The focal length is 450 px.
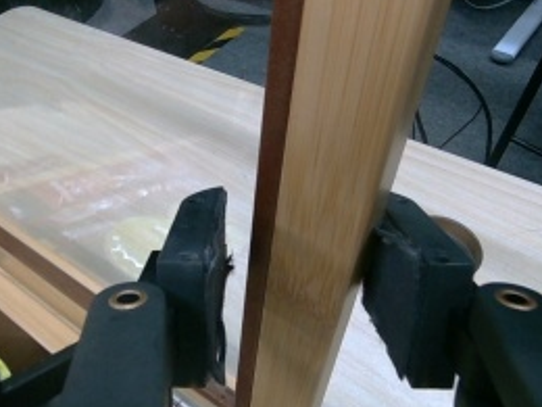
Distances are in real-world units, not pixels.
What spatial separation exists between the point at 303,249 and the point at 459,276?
0.092ft

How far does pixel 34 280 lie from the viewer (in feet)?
0.645

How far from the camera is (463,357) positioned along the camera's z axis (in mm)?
75

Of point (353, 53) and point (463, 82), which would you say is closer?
point (353, 53)

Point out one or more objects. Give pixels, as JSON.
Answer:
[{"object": "lid glass", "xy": [71, 153]}]

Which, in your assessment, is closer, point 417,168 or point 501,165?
point 417,168

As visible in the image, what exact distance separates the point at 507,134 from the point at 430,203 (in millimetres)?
781

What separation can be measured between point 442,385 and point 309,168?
0.147 ft

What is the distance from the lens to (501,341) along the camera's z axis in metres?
0.063

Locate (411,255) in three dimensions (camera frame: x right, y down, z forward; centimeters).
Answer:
(2.4, 0.9, 7.8)

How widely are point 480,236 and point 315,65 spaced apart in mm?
266

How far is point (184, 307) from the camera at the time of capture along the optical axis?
7.3cm

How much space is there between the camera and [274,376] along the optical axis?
0.112 m

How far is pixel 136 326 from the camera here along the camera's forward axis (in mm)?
61

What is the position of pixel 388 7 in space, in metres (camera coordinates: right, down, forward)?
(0.016, -0.027, 0.063)

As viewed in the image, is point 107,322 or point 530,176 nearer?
point 107,322

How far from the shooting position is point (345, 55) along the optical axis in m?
0.068

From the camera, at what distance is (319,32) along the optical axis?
68mm
